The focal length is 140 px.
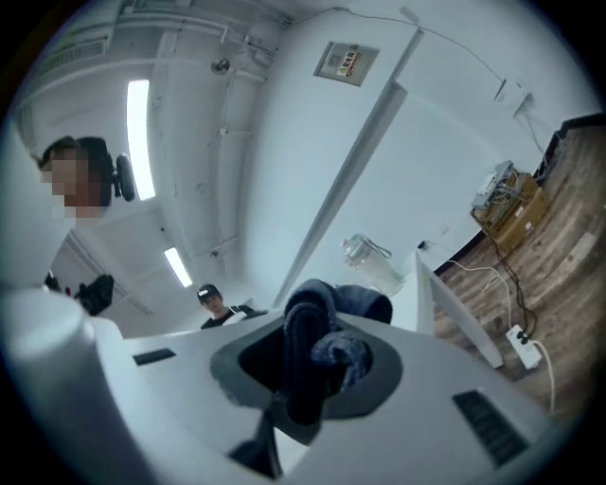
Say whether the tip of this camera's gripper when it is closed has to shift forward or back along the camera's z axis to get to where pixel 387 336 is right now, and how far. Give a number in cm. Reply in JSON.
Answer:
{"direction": "back", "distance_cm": 4.6}

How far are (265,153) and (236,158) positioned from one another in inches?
24.58

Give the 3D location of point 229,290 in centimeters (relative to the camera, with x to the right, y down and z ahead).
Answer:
(-224.3, 139.9, 367.5)

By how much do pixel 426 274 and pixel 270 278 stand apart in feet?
10.033

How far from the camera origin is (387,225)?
1.366 m

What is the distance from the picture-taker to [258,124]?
163.8cm

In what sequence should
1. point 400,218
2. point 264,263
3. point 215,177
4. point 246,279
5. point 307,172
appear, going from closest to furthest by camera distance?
point 400,218
point 307,172
point 215,177
point 264,263
point 246,279

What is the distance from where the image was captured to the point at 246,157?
6.646 feet

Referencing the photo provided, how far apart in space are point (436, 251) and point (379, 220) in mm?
652

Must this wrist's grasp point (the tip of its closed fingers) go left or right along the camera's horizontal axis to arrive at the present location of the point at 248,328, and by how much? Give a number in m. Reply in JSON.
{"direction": "left", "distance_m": 0.027}

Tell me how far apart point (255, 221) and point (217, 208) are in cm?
77.7

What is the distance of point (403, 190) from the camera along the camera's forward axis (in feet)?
3.772

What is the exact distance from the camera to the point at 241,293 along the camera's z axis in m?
3.797

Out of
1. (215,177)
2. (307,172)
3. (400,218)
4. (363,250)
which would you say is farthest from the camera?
(215,177)

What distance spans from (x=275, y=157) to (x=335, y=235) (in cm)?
131.3

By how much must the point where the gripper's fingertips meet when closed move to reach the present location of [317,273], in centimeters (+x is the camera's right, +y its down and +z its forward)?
(16.1, 45.9, 215.5)

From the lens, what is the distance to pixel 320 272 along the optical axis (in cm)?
221.8

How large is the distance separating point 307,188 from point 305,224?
0.489m

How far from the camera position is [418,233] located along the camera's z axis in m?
1.188

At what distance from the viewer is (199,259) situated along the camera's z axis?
9.376 feet

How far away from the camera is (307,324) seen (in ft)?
0.279

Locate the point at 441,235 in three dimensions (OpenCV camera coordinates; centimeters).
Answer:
(124.9, -5.7, 104.9)

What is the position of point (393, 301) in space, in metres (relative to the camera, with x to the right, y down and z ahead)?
(0.216, 0.153, 0.316)

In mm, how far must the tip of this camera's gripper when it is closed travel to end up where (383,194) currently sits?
1482

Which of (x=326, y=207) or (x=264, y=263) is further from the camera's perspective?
(x=264, y=263)

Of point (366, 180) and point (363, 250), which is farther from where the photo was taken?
point (366, 180)

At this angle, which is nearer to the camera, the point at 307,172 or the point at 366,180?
the point at 366,180
